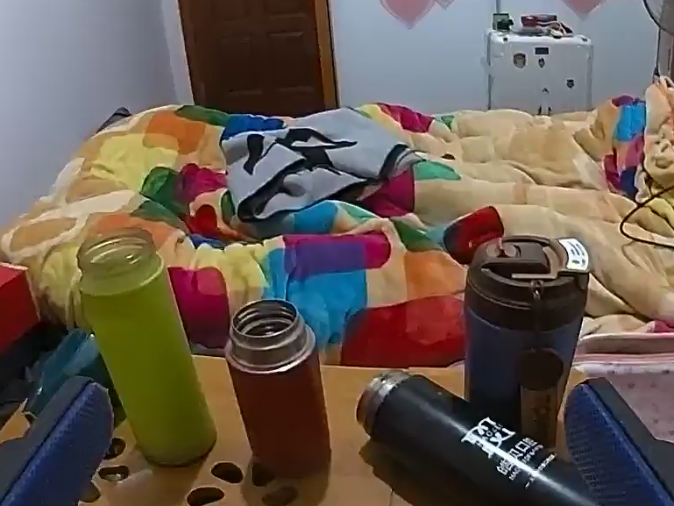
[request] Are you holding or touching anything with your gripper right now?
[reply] No, your gripper's jaws are open and don't appear to be holding anything.
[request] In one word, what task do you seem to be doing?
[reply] Grasping
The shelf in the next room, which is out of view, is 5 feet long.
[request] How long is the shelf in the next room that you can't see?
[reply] The shelf is 5 feet long.
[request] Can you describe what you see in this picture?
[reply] Several bottles and cups, one lying on its side, are on a wooden surface in front of a bed covered with a colourful blanket.
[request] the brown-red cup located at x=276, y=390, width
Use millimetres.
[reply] The brown-red cup located at x=276, y=390 has a width of 58 mm.
